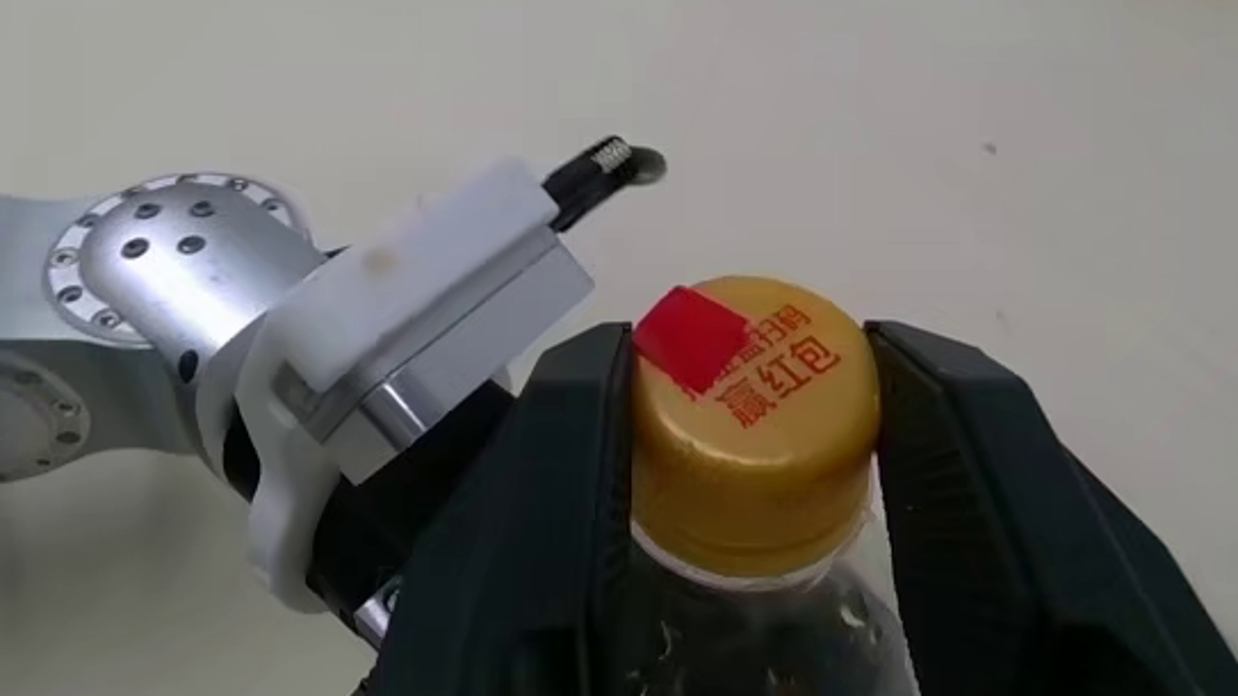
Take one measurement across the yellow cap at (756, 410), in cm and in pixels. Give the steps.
Physical size: about 3.2 cm
Edge pixels: (756, 279), (756, 573)
Size in the image = 573 - 279 = 294 px
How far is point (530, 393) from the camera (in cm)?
7.9
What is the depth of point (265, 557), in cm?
17.5
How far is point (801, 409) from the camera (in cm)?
9.1
